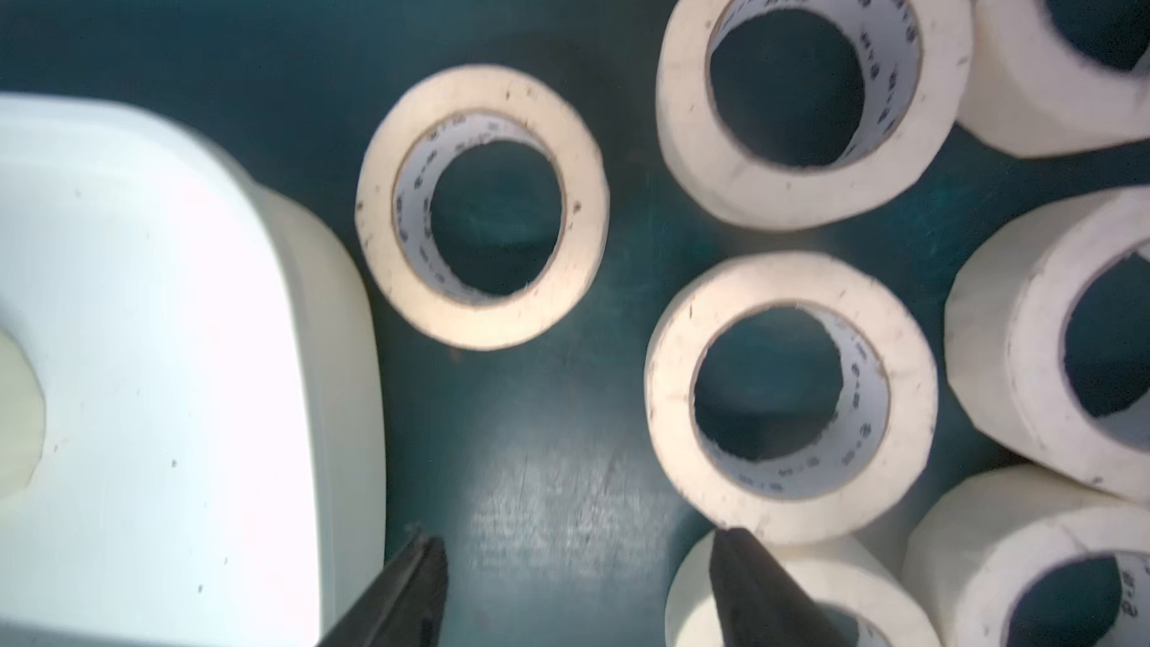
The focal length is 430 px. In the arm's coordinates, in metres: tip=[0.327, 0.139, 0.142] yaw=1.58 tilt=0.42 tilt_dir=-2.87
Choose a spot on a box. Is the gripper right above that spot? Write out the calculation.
Box: at (348, 328)
Going straight down, the gripper lands at: (598, 415)
Gap right in the picture ≈ -0.113 m
Gap up in the picture ≈ 0.044 m
Picture right, in the arm's axes = (cos(yaw), sin(yaw)) = (cos(1.58), sin(1.58)) = (-0.009, 1.000)
Picture up, in the arm's axes = (-sin(yaw), cos(yaw)) = (-1.000, -0.009)
Move = gap right × picture right + gap up × picture up = -0.113 × (-0.009, 1.000) + 0.044 × (-1.000, -0.009) = (-0.043, -0.113) m
Target = tip + move = (0.327, 0.139) + (-0.043, -0.113) = (0.284, 0.026) m
Length of the move = √((-0.043)² + (-0.113)²) = 0.121 m
Lined up (within 0.02 m)? 0.121 ≥ 0.02, so no
